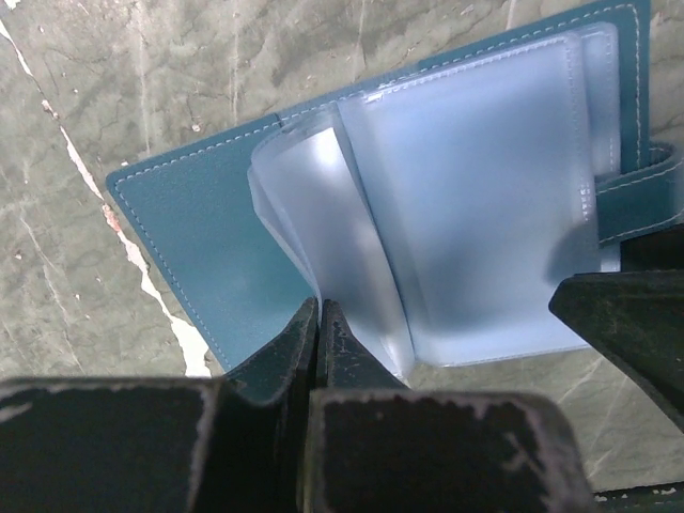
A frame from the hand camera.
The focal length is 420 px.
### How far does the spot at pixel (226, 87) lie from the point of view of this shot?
12.5 centimetres.

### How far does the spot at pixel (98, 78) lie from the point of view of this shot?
12.6 centimetres.

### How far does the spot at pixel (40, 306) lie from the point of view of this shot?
16.6 centimetres.

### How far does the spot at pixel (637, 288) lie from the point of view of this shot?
9.3 centimetres.

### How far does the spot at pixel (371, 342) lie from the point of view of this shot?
15.4 centimetres.

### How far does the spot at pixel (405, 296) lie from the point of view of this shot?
14.6 centimetres.

